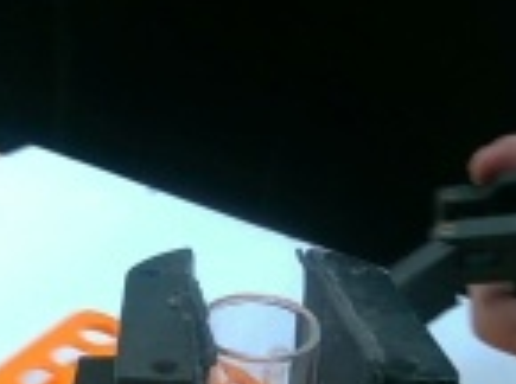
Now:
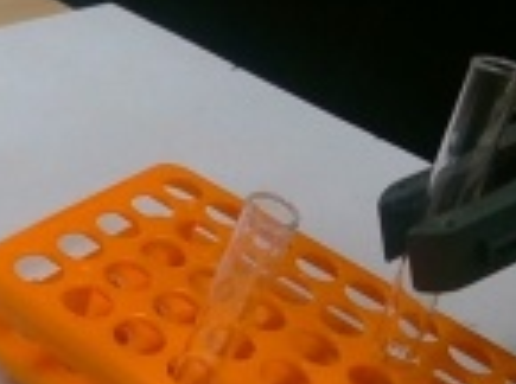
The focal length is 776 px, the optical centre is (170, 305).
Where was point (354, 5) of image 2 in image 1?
[269, 99]
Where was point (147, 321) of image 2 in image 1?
out of view
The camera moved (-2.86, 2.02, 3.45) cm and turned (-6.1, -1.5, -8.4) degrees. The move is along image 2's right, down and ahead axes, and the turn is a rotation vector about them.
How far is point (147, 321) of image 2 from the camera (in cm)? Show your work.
Same point in image 1: out of view, so can't triangulate
Depth ≈ 26.3 cm
